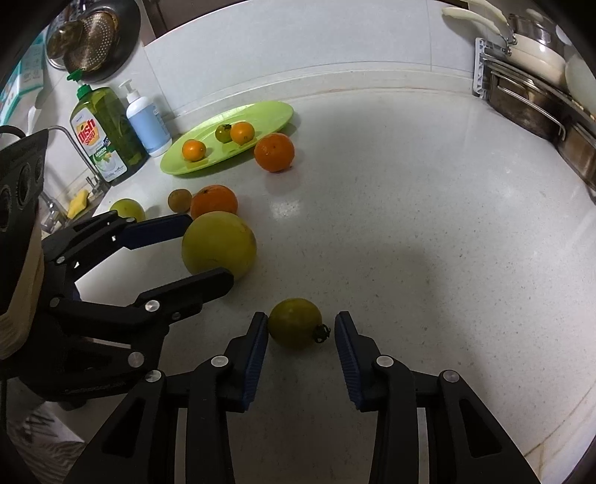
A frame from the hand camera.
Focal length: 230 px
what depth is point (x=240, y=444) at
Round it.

9 cm, roughly.

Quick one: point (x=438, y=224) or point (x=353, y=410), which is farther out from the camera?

point (x=438, y=224)

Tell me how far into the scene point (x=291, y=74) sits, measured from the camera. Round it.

35 cm or so.

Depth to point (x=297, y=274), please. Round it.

It's 15 cm away.

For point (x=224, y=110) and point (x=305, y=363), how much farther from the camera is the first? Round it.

It's 27 cm farther away.

